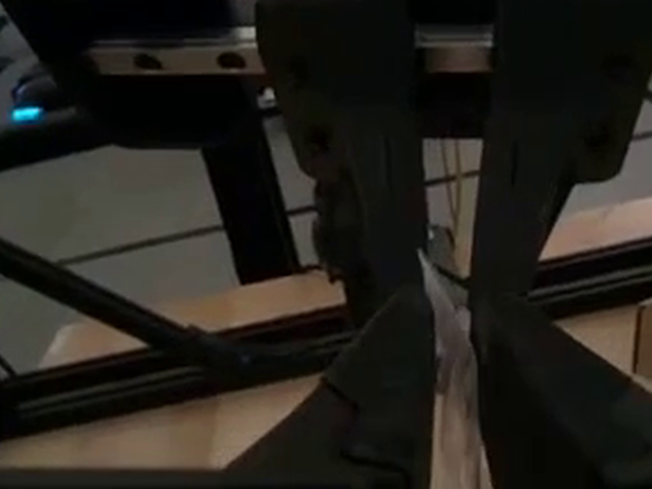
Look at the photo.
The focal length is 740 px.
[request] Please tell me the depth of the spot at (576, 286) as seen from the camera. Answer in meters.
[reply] 0.66 meters
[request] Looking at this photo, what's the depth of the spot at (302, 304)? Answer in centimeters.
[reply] 74 centimeters
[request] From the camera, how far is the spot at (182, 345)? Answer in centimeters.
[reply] 65 centimeters
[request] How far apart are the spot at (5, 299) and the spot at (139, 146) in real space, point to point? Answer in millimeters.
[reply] 2626 millimeters
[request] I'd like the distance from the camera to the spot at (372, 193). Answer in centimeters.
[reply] 13 centimeters
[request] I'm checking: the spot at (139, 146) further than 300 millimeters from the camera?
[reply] No
